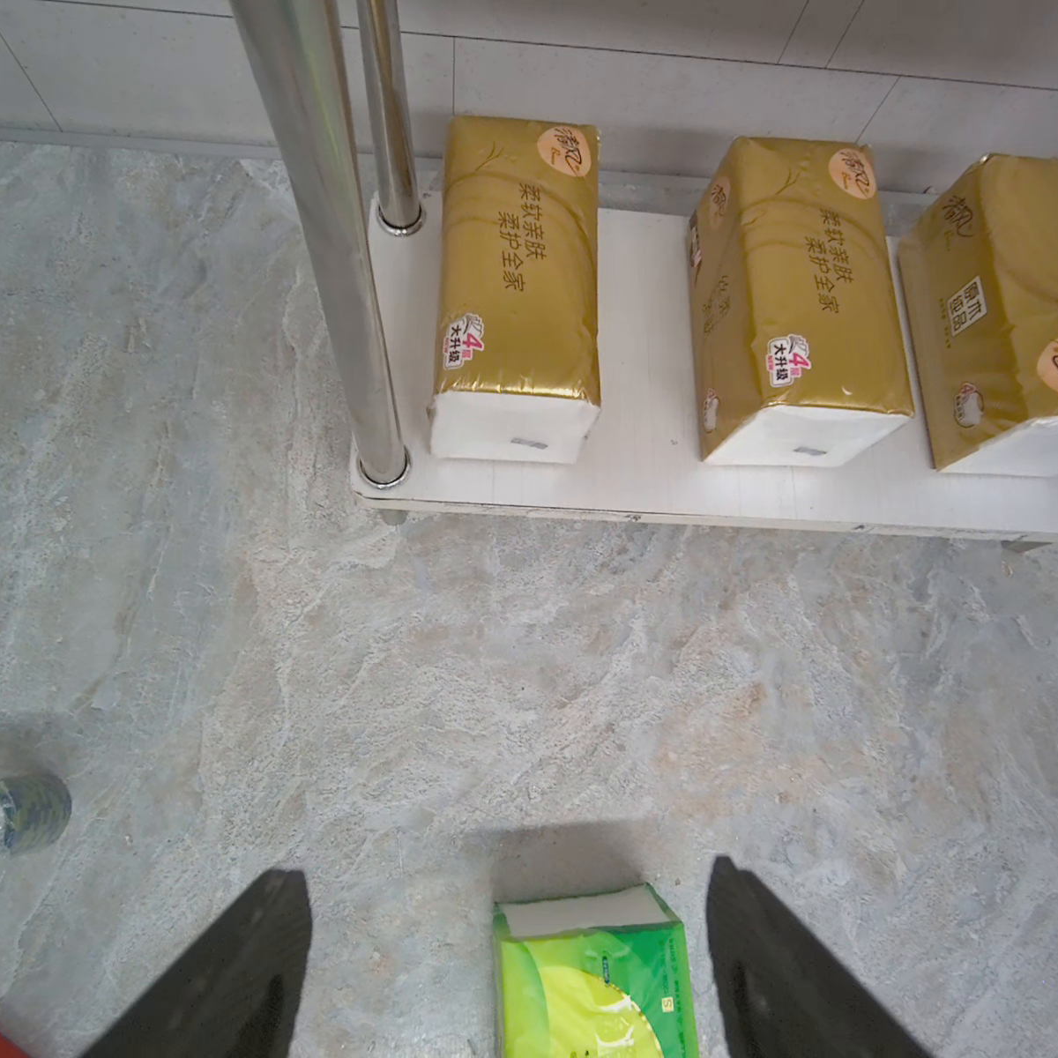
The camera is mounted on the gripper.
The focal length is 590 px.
(1) Turning the picture a quarter turn clockwise, is the gold wrapper @ x=520, y=200 then above or below the stowed gold pack @ x=1038, y=376?
(A) above (B) below
Solution: A
(2) To carry the gold wrapper @ x=520, y=200 over to the stowed gold pack @ x=1038, y=376, should the arm head toward the left side of the frame?
(A) no (B) yes
Solution: A
